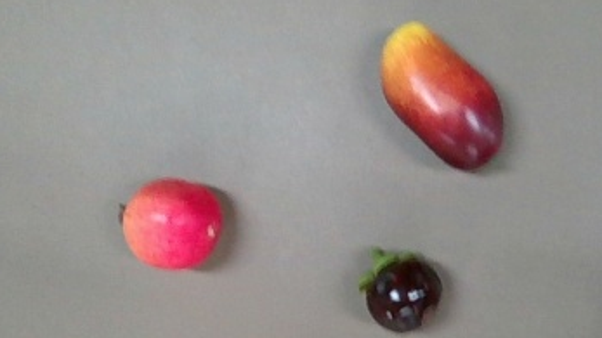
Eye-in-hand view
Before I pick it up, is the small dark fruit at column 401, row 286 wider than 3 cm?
yep
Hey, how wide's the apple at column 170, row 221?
The apple at column 170, row 221: about 7.9 cm.
